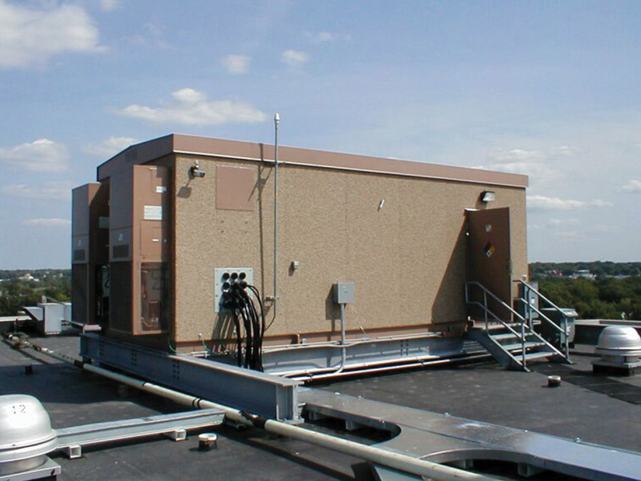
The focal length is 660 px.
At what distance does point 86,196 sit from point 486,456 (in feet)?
23.7

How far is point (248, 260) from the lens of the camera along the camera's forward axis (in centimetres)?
892

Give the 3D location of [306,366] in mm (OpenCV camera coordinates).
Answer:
(-189, 1748, 9249)

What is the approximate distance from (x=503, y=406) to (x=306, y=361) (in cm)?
286

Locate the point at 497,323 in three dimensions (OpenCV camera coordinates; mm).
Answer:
(3011, 1416, 11316)

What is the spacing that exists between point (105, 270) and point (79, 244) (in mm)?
654

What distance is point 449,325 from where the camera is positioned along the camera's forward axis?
433 inches

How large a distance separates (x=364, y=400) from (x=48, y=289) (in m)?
37.8

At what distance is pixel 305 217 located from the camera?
31.0 ft

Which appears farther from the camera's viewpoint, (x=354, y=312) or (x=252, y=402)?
(x=354, y=312)

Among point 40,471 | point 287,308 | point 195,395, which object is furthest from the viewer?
point 287,308

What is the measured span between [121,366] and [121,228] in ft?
7.14

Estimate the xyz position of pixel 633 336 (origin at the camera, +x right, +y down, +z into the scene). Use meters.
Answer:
(4.52, 1.39, 9.55)

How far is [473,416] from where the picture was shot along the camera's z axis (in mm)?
7016

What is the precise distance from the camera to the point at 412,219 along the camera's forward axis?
10.7 meters

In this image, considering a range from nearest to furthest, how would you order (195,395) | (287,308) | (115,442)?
(115,442) < (195,395) < (287,308)

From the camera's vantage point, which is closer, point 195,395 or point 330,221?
point 195,395

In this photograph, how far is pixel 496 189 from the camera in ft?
39.1

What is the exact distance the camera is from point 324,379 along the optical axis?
31.1 ft

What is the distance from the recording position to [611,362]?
9.42 m

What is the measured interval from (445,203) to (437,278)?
4.16 feet

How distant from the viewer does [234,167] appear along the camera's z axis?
28.8ft

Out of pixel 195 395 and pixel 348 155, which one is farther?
pixel 348 155
